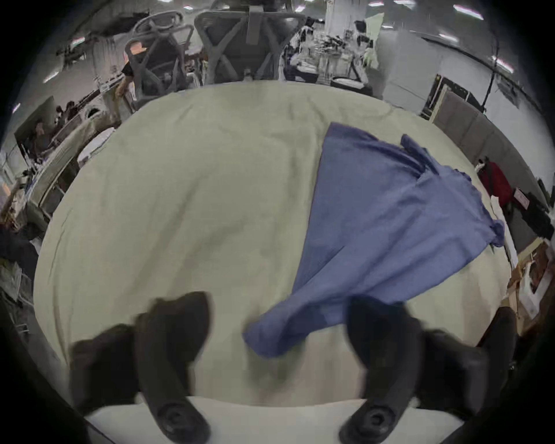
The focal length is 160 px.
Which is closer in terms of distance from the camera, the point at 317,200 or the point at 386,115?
the point at 317,200

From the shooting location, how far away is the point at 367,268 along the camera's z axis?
156 millimetres

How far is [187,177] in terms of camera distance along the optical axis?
0.22 m

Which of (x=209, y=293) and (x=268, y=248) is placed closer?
(x=209, y=293)

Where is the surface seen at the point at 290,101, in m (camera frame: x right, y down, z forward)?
(0.042, -0.395, 0.440)

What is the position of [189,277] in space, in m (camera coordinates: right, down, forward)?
(-0.090, 0.056, 0.146)

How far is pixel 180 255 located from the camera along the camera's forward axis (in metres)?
0.16

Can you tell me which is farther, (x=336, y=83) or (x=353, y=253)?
(x=336, y=83)

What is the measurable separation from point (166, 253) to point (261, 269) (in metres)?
0.11

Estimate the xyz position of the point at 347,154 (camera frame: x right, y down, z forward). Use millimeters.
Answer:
(126, -124, 267)

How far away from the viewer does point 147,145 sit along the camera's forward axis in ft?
0.95

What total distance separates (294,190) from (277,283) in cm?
12.2

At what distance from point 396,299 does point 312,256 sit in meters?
0.11

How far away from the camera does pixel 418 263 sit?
0.522 ft

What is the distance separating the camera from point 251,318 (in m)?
0.13

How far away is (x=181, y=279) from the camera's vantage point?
144 mm

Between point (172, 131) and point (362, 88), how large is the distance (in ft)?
9.60

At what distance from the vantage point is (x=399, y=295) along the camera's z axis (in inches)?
5.60

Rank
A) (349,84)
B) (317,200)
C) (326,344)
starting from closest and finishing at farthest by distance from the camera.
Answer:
(326,344) < (317,200) < (349,84)

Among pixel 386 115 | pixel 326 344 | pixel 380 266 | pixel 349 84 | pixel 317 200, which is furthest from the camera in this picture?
pixel 349 84

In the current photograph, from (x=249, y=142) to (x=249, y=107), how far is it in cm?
21.1

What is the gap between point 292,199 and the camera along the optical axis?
0.21 metres

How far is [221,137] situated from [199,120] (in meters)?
0.14
